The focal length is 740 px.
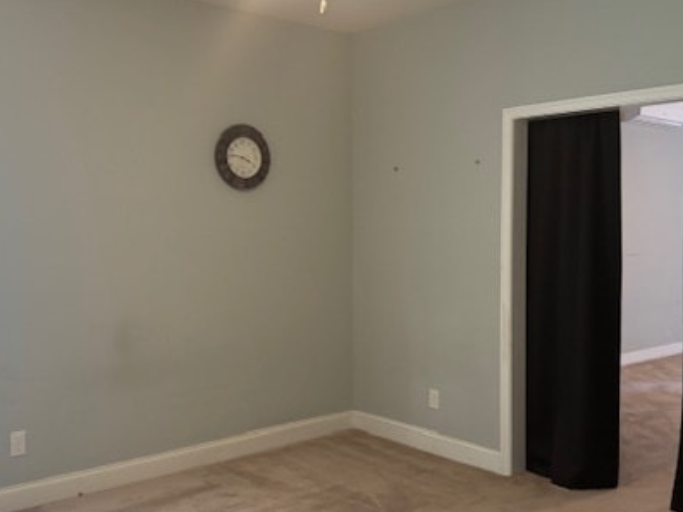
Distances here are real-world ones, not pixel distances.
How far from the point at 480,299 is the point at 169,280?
177 cm

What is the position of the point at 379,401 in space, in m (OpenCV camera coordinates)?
(0.25, 0.96, 4.91)

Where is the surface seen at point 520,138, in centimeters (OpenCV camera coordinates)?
(98, -65, 410)

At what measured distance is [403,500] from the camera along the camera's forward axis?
376 cm

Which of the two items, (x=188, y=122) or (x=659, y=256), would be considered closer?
(x=188, y=122)

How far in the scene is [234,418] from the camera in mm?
4457

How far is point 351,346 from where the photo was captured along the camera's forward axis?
5.08 meters

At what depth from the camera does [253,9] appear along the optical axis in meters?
4.38

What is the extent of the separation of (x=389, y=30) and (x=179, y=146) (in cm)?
156

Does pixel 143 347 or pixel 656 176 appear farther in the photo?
pixel 656 176

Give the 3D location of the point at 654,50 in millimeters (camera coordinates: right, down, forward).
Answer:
(1453, -954, 3470)

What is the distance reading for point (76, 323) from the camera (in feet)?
12.5

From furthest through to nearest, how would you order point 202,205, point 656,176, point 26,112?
1. point 656,176
2. point 202,205
3. point 26,112

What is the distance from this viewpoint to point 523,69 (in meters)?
4.00

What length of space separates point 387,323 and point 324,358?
0.49 metres

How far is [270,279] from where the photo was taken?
4.63 metres

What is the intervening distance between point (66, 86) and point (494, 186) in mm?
2325

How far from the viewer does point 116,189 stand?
394 cm

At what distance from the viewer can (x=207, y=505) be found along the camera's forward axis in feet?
12.1

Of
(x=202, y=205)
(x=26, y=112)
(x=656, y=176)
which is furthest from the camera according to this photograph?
(x=656, y=176)

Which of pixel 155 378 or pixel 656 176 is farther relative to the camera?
pixel 656 176

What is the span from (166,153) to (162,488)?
181 cm

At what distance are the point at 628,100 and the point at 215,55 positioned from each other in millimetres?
2264
